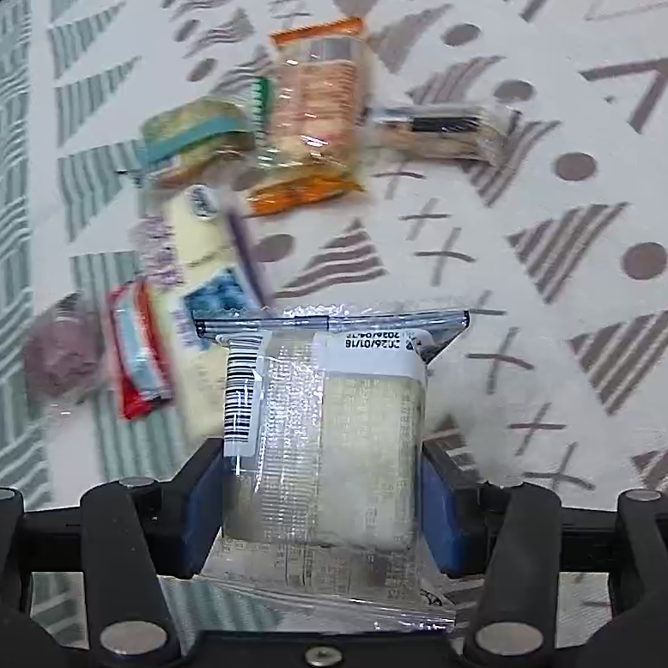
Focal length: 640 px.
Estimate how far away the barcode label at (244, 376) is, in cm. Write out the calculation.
Physical size ≈ 2.8 cm
Edge pixels: (237, 456), (248, 332)
Size in the image = √((248 − 237)² + (456 − 332)²) = 124 px
Distance = focal length × physical size / size in the image = 640 × 2.8 / 124 = 14.5 cm
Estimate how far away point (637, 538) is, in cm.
7.5
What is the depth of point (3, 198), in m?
0.385
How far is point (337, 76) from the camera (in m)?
0.276
